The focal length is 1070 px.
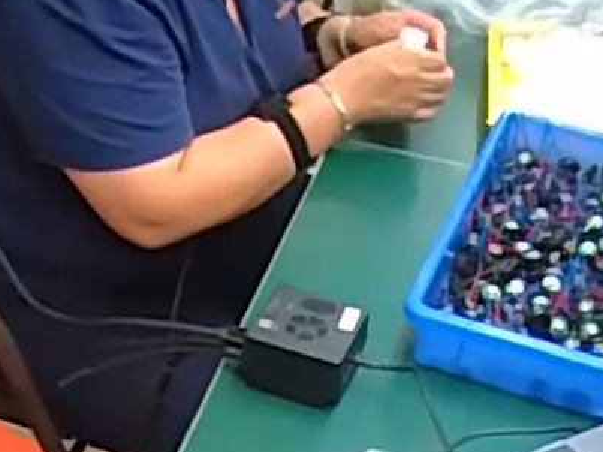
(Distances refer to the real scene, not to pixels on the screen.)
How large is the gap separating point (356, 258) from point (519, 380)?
0.284 metres

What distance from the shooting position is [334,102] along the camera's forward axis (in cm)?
113.4

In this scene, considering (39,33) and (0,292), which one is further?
(0,292)

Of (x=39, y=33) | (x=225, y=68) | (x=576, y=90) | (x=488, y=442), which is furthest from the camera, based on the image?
(x=576, y=90)

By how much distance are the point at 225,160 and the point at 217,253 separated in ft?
0.311

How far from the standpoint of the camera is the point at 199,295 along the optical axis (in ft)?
3.650

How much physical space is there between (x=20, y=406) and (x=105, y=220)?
32.8 cm

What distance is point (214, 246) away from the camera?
109.5 centimetres

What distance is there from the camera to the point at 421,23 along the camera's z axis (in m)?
1.221

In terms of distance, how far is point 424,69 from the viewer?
1.137m

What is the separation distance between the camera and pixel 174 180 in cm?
105.1

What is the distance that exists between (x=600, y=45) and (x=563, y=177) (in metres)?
0.338

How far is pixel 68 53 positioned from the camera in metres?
1.003

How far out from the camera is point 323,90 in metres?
1.125

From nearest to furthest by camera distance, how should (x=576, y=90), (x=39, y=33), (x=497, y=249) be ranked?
(x=497, y=249)
(x=39, y=33)
(x=576, y=90)

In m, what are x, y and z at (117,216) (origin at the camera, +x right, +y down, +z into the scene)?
(-0.181, -0.009, 1.076)

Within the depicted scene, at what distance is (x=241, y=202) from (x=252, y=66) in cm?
18.3

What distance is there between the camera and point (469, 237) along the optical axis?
3.131 feet

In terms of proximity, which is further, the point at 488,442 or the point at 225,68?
the point at 225,68

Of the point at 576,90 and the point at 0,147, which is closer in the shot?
the point at 0,147

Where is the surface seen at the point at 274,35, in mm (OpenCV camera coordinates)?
(-32, -234, 1341)

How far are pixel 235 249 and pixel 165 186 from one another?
10.2 centimetres

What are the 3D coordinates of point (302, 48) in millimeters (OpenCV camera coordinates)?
(3, -221, 1356)
